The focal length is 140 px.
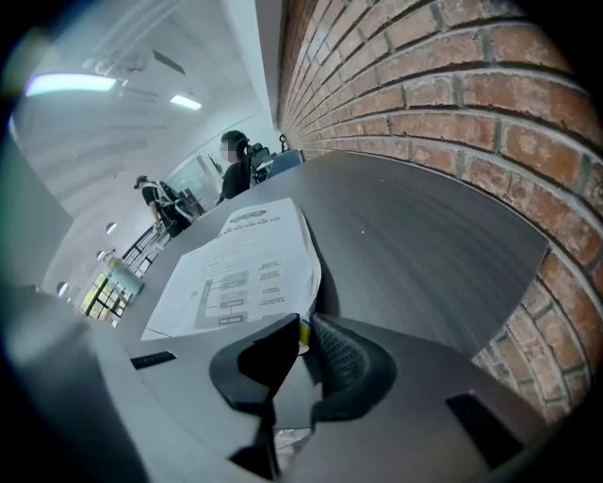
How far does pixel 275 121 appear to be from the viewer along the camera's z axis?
2.682 metres

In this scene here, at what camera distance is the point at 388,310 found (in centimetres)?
9.2

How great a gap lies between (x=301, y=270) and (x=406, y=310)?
0.099 meters

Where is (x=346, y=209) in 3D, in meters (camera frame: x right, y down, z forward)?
(0.065, -0.052, 0.212)

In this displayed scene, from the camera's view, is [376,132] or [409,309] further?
[376,132]

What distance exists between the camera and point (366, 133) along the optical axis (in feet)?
1.175

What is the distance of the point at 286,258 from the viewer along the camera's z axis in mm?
159

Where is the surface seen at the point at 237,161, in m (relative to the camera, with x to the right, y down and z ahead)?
(-0.608, -0.754, 1.143)

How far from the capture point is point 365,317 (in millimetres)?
96

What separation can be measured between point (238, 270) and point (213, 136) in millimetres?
5640

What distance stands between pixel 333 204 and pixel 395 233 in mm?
126

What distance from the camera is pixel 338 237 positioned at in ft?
0.572

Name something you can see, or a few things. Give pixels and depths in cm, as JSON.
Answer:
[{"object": "thin white printed paper book", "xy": [239, 264], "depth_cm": 18.0}, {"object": "dark grey desk", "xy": [415, 236], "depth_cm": 12.8}]

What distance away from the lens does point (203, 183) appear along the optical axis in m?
4.323

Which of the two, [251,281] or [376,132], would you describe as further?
[376,132]

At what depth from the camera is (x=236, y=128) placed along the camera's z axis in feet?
11.786

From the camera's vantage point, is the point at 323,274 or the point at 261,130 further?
the point at 261,130

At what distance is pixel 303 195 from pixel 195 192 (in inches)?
235.51
